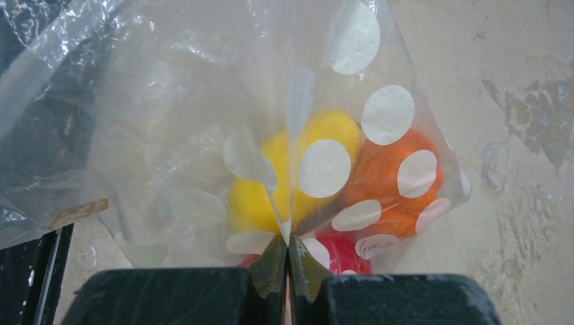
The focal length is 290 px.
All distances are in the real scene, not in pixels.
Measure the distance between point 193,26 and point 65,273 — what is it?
219 mm

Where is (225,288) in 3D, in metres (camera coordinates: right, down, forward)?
(-0.007, 0.014, 0.033)

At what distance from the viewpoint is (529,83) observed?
317 millimetres

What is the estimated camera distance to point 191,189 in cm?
22.5

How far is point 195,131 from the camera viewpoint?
0.239 meters

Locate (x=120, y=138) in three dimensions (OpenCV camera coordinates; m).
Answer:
(-0.136, -0.022, 0.232)

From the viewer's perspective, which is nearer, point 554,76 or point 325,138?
point 325,138

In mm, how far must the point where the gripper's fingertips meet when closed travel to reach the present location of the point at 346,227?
42

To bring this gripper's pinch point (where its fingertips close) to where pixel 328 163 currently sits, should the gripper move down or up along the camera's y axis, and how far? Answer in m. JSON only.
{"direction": "up", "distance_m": 0.037}

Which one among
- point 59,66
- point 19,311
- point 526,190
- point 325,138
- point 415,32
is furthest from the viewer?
point 415,32

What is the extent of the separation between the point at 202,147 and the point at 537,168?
322mm

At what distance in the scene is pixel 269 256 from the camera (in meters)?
0.106

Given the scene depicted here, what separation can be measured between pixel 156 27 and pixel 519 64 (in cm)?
37.5

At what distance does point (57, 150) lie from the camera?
0.717 ft

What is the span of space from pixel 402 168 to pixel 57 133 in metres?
0.248

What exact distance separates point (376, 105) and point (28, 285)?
0.255 meters

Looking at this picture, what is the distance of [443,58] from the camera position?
306mm

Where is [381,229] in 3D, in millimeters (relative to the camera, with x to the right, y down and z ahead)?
(55, 40, 182)

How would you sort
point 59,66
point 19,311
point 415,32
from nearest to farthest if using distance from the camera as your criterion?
1. point 19,311
2. point 59,66
3. point 415,32

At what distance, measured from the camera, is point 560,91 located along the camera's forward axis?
1.052ft

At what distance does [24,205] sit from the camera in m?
0.198

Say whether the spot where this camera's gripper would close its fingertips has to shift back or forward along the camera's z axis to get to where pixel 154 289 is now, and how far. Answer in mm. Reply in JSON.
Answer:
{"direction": "back", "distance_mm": 114}

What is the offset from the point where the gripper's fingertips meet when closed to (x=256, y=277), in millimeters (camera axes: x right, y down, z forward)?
(-8, -4, -61)

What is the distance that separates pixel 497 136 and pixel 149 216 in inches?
12.99

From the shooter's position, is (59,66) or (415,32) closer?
(59,66)

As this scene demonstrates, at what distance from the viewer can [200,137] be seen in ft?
0.778
